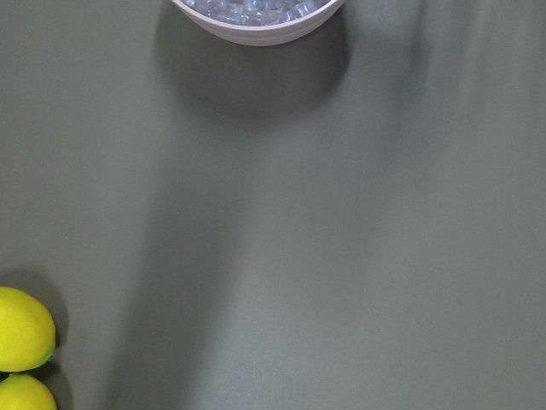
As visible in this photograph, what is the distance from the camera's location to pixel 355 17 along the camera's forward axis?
1.339ft

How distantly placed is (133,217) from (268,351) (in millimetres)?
190

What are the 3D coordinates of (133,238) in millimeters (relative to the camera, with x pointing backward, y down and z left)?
(-401, 36, 143)

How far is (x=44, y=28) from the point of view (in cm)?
42.2

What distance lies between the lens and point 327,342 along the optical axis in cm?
38.4

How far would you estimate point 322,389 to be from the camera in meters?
0.381

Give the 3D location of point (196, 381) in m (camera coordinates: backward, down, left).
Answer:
(-0.387, 0.174, 0.076)

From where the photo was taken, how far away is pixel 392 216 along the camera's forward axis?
39.1 centimetres

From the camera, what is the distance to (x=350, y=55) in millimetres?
405

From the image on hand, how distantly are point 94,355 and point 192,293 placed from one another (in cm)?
11.6

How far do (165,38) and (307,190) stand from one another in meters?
0.219

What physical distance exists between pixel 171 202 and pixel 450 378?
0.323m

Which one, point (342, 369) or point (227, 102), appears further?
point (227, 102)

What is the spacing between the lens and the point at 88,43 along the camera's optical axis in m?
0.418

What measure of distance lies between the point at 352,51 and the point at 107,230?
1.020 ft

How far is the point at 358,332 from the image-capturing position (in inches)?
15.11

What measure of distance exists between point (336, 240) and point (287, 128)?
0.404 feet

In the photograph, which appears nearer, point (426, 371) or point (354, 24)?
point (426, 371)

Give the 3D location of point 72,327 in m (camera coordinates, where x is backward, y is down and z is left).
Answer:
(-0.397, 0.125, 0.203)

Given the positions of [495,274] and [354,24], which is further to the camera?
[354,24]

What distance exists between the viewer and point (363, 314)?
38.5cm
